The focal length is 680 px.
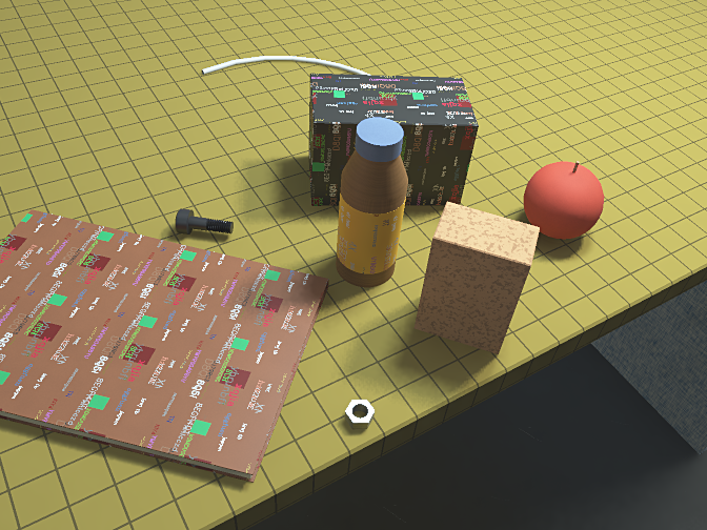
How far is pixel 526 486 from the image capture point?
1269mm

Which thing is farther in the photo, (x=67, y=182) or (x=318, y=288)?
(x=67, y=182)

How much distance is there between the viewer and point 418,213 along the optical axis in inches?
22.21

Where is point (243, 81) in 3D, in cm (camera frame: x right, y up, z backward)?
(-10.8, 18.2, -68.1)

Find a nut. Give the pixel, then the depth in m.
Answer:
(359, 407), 0.430 m

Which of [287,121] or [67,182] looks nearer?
[67,182]

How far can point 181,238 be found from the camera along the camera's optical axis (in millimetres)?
528

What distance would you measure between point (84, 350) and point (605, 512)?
110.4 centimetres

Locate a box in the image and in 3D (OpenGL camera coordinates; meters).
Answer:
(423, 122), at (0.053, 0.108, -0.511)

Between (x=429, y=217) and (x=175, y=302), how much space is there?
0.710 ft

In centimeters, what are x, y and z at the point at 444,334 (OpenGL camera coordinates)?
(6.4, -4.9, -47.3)

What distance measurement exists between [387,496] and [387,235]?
894mm

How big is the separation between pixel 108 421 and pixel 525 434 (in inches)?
42.77

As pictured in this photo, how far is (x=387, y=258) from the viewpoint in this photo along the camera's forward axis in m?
0.488

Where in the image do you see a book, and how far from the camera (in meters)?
[126,342], 0.446 meters

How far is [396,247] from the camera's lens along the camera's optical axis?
0.490 meters

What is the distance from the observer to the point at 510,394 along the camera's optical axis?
1.408 metres

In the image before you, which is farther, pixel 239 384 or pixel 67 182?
pixel 67 182

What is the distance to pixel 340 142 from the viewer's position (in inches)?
20.33

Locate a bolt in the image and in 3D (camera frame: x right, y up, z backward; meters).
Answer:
[200, 223], at (-0.115, 0.031, -0.521)

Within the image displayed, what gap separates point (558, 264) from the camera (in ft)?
1.752
